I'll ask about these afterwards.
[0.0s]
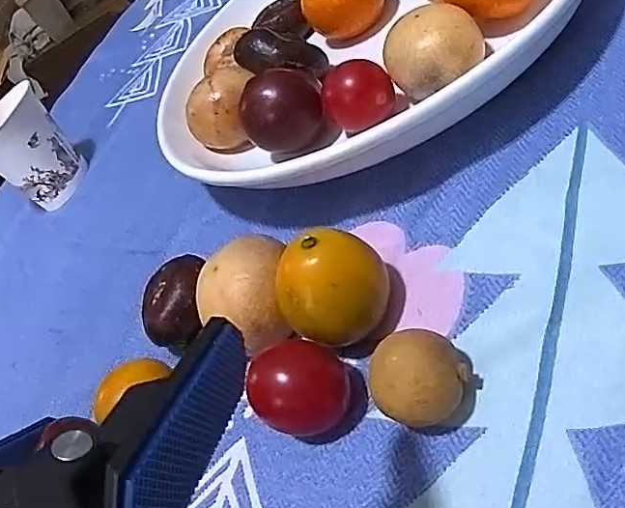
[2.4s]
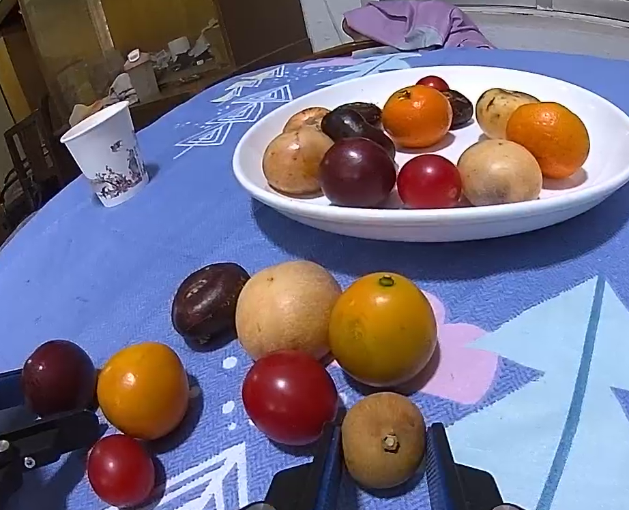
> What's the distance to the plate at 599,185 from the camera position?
That's 0.147 m.
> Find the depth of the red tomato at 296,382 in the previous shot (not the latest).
0.176 m.
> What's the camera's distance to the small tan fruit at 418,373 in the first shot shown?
0.157 m from the camera.
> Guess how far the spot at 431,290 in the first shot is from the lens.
I'd estimate 0.195 m.
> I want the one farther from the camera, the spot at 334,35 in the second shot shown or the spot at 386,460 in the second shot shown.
The more distant is the spot at 334,35 in the second shot shown.
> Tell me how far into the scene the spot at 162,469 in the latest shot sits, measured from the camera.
I'd estimate 0.141 m.
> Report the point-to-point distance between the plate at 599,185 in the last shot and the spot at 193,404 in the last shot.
I get 0.195 m.
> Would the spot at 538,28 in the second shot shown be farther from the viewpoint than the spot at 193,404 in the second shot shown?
yes
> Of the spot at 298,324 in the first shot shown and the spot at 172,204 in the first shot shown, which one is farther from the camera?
The spot at 172,204 in the first shot shown, I'd say.
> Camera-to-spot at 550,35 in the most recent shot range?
The spot at 550,35 in the most recent shot sits about 1.011 m away.
